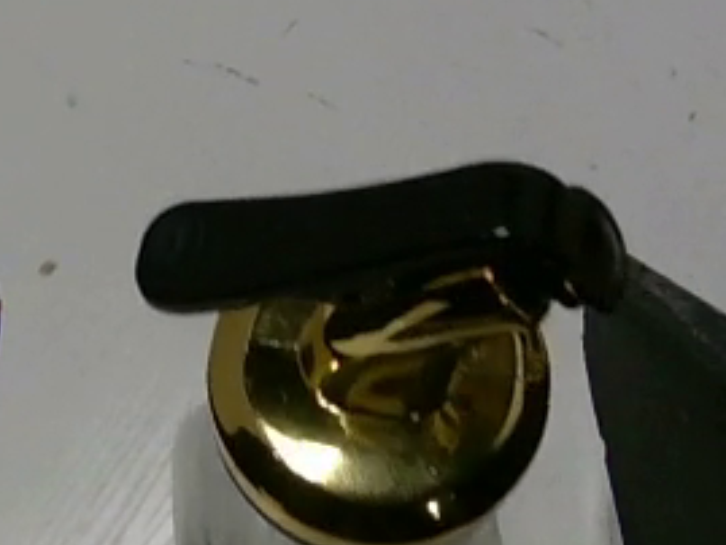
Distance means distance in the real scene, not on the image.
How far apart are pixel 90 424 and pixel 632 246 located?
21.3cm

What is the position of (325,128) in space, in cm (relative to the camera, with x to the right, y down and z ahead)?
(-1.5, -5.9, 42.7)

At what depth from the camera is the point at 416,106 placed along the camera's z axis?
43.5 centimetres

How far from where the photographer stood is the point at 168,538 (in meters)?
0.359

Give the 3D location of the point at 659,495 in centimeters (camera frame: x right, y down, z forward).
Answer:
(3.2, 2.4, 11.8)

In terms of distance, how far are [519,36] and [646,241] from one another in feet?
0.345

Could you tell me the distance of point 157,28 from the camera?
0.442 metres

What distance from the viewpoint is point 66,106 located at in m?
0.422

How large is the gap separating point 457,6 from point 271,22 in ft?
0.269

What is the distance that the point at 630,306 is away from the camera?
12.6cm

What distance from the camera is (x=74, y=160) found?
0.413m

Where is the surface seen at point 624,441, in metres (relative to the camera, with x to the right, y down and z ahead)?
(0.031, 0.020, 0.131)

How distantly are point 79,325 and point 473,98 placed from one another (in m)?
0.183

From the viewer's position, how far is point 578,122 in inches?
17.20

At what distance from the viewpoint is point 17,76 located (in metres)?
0.426

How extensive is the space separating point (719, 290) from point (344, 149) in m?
0.154

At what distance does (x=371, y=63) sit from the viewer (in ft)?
1.448
